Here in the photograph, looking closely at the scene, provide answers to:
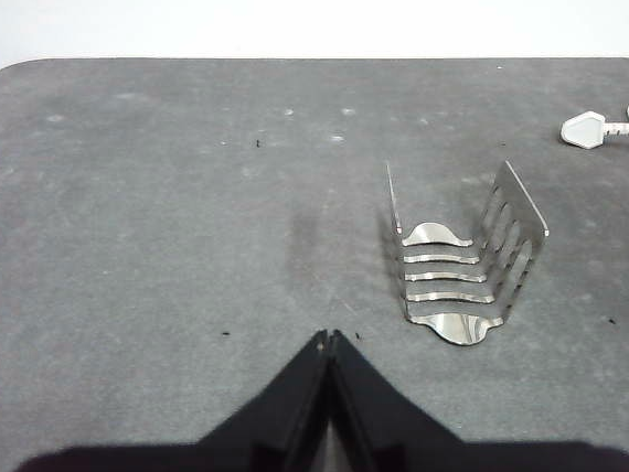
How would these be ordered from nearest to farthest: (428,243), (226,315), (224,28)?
(226,315) < (428,243) < (224,28)

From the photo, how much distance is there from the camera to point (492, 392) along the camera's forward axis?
0.25 m

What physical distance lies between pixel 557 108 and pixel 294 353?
0.46 m

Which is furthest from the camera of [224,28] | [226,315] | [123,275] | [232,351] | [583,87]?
[224,28]

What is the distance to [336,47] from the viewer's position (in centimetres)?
70.8

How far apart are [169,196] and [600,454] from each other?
0.38m

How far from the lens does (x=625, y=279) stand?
317 mm

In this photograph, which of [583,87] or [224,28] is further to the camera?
[224,28]

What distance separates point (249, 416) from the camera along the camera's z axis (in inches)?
3.43

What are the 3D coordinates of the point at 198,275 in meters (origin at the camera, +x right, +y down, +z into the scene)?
(-0.074, 0.025, 0.321)

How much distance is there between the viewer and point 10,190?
1.344 feet

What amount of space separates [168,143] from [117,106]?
0.12m

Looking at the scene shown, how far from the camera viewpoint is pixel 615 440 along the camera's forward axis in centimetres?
22.4

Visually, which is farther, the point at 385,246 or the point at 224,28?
the point at 224,28

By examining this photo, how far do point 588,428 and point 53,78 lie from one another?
0.67 metres

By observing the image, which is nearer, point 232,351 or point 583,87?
point 232,351

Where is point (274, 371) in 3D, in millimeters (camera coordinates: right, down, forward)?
(-21, 70, 257)

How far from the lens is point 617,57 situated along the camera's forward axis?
71.7 centimetres

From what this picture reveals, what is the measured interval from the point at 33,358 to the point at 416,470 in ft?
0.87

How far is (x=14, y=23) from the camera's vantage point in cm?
67.7

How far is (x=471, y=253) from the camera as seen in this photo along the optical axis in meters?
0.34

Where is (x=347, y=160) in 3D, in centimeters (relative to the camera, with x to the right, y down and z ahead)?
(3.0, -6.9, 45.5)

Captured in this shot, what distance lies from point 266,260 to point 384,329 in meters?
0.10
